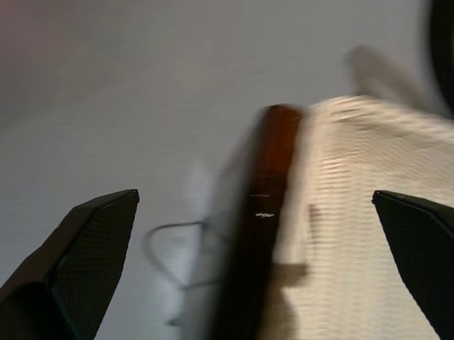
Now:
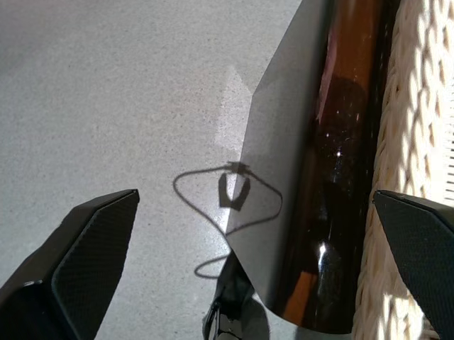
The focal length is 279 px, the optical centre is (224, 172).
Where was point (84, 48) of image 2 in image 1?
[63, 122]
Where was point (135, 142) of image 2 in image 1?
hidden
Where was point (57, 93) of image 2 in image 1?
[29, 159]
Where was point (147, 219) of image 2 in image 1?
hidden
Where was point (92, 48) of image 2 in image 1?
[71, 124]
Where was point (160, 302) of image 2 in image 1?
out of view
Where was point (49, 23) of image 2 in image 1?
[35, 96]
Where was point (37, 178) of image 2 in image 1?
out of view
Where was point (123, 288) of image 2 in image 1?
out of view
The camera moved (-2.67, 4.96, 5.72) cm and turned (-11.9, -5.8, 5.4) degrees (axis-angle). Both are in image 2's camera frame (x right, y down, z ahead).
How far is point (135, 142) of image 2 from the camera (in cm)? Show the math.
Same point in image 1: hidden, so can't triangulate
Estimated depth ≈ 56.6 cm
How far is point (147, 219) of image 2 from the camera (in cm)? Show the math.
Same point in image 1: hidden, so can't triangulate
Estimated depth ≈ 55.1 cm
